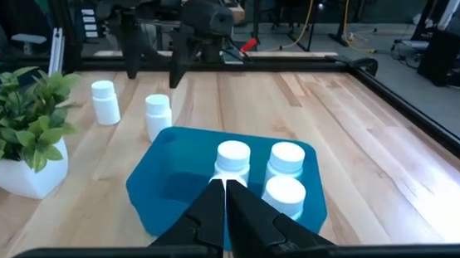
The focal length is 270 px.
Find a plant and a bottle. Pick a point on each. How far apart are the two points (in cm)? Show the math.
Plant: at (3, 123), depth ≈ 27.0 cm
Bottle: at (157, 100), depth ≈ 40.3 cm
Difference in the image plane ≈ 14.0 cm
Depth difference = 40.3 − 27.0 = 13.3 cm
Distance = √(difference in the image plane² + depth difference²) = √(14.0² + 13.3²) = 19.3 cm
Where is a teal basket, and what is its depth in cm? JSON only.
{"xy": [171, 174], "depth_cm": 35.9}
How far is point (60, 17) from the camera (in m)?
0.629
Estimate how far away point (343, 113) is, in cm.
52.3
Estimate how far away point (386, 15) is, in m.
4.605
